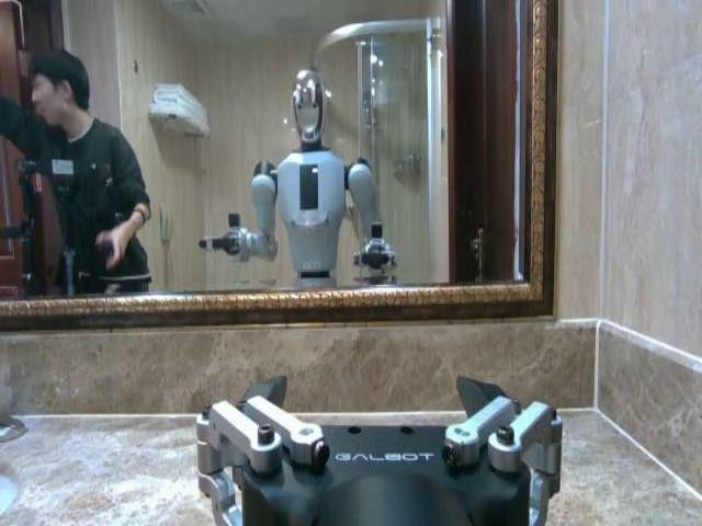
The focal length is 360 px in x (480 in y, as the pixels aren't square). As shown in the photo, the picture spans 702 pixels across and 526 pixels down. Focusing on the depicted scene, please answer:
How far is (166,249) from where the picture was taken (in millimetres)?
2637

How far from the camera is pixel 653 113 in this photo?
20.84 inches

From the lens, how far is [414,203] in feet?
10.233

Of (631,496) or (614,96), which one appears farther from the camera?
(614,96)

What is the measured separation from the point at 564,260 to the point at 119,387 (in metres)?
0.853

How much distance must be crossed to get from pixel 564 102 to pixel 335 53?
221.0 centimetres

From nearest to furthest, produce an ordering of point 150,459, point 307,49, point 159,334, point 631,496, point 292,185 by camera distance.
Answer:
point 631,496
point 150,459
point 159,334
point 292,185
point 307,49

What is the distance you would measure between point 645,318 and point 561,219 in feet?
0.557

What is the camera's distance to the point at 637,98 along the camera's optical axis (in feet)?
1.826

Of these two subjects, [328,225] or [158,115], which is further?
[158,115]

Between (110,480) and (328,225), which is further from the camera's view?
(328,225)

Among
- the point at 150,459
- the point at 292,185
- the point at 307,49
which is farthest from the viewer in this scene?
the point at 307,49

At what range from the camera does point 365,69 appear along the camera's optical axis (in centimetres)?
235.7

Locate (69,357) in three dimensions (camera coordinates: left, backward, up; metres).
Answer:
(0.558, -0.691, -0.125)

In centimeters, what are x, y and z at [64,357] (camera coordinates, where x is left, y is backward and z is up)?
(56.9, -69.2, -12.5)

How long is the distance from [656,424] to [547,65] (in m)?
0.433

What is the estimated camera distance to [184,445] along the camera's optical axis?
0.591m

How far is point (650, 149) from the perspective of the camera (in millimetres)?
533

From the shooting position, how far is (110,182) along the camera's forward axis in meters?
1.611

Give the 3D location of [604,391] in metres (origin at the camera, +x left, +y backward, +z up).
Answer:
(-0.428, -0.610, -0.154)

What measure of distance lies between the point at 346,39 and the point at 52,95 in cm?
164.6

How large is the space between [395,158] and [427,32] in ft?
3.116

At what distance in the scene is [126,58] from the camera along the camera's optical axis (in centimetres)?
222.0
